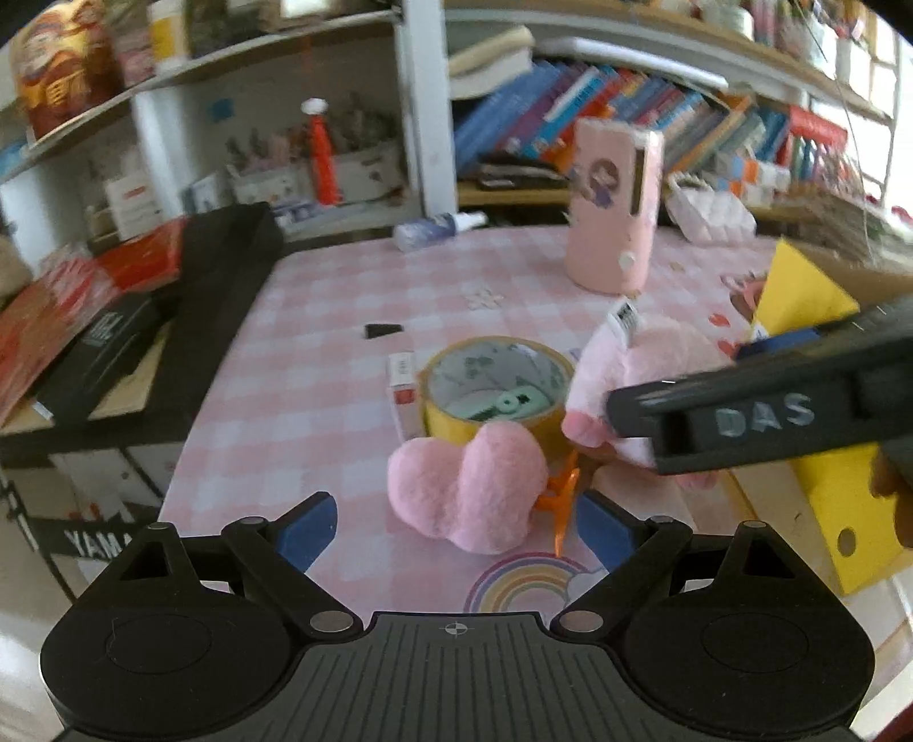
Pick the bigger one in real life: the small plush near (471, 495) or the white quilted purse.
(1) the white quilted purse (2) the small plush
Answer: 1
To get the small plush onto the pink cylinder, is the required image direction down or up?
(1) up (2) down
Answer: 1
Compared with the white quilted purse, which side is the small plush on in the image, left or right?
(1) right (2) left
Answer: 2
